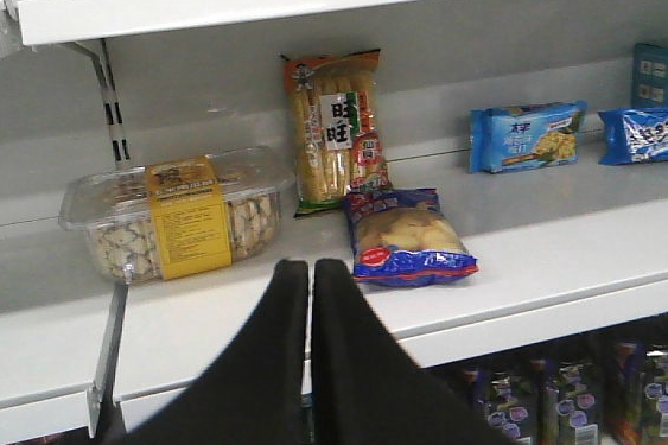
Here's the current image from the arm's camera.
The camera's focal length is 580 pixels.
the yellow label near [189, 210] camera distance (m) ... 0.58
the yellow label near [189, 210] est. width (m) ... 0.07
